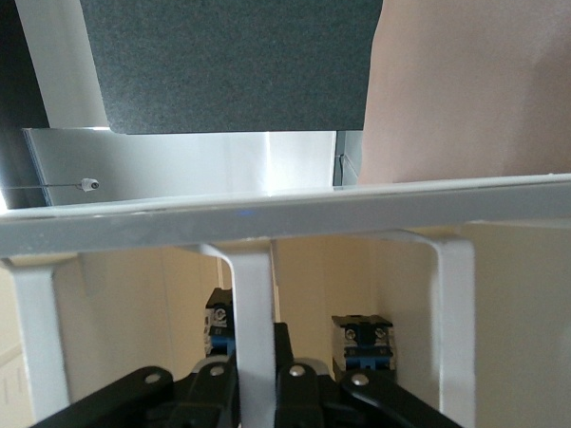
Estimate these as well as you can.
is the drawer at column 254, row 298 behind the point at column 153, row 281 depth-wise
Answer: No
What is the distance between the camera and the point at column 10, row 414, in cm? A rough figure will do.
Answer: Around 19 cm.
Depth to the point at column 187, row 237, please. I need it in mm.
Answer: Looks like 104 mm.
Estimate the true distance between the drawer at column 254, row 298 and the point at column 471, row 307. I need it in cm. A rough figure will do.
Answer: They're about 7 cm apart.
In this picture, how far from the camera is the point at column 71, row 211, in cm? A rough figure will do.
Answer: I'd estimate 11 cm.
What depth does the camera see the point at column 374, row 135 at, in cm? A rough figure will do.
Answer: Around 51 cm.
